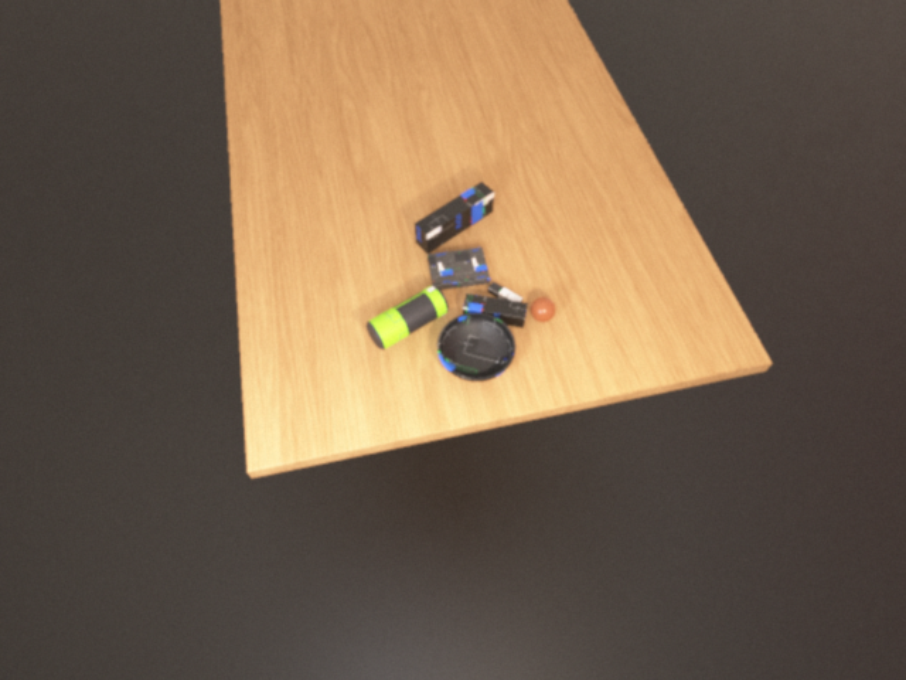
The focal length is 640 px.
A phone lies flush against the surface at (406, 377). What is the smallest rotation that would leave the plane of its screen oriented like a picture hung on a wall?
90°
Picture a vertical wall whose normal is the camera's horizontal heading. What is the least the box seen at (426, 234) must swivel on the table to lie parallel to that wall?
40°
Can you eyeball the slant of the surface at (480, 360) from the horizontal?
0°
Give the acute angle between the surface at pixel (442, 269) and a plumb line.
90°
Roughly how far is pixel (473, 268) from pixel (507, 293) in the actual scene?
0.080 m
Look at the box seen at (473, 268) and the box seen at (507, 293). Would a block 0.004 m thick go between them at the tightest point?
Yes
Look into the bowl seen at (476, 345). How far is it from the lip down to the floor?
0.030 m
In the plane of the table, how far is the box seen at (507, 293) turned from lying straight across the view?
36°
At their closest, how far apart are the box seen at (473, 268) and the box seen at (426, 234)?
0.011 m
